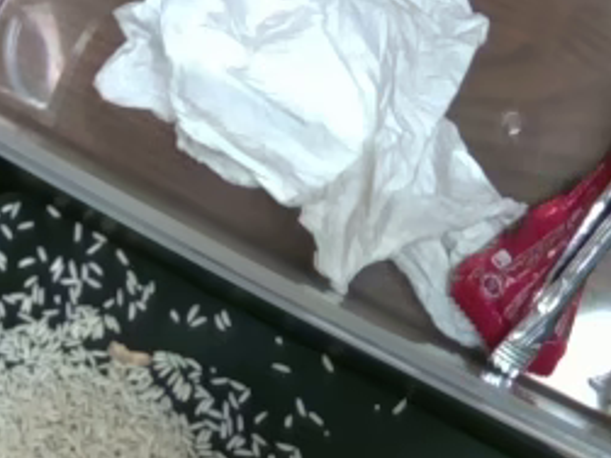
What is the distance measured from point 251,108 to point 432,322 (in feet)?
0.32

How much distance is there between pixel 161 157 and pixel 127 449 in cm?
11.1

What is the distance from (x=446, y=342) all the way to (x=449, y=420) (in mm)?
29

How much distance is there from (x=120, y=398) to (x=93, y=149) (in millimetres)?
97

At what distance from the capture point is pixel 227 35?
0.28 metres

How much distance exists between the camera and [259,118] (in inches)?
10.83

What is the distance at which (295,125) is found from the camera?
0.893 feet

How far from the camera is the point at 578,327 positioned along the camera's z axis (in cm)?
27.7

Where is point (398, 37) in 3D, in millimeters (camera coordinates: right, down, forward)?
(30, -61, 262)

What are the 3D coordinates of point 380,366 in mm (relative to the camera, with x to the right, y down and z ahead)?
(27, 50, 283)

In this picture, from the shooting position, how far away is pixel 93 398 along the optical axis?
294 millimetres

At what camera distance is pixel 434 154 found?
0.843 feet

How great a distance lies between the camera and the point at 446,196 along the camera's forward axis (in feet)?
0.85

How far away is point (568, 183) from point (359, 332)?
0.420 ft

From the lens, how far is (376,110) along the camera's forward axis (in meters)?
0.26

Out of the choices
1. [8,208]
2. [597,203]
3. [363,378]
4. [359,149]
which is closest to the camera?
[597,203]

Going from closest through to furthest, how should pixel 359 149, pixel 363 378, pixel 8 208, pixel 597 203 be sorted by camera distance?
pixel 597 203 → pixel 359 149 → pixel 363 378 → pixel 8 208

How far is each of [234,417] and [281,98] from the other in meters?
0.12

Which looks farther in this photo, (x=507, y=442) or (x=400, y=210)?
(x=507, y=442)

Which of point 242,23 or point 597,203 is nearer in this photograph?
point 597,203

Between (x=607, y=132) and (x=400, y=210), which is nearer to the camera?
(x=400, y=210)

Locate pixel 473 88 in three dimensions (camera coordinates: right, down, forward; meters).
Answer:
(0.062, -0.051, 0.297)

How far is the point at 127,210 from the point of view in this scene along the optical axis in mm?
208
